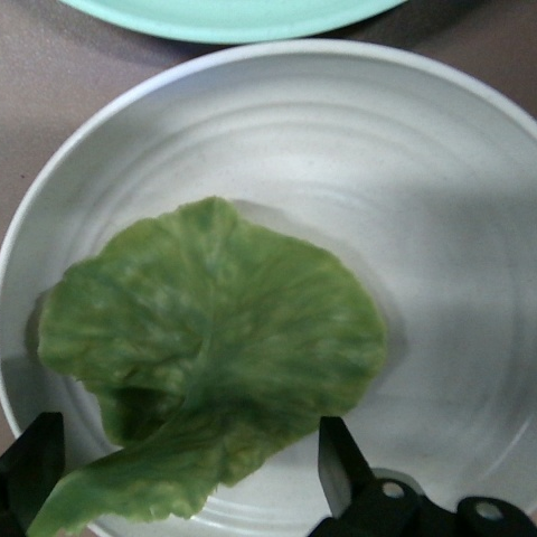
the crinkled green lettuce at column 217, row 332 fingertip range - 4.5 cm
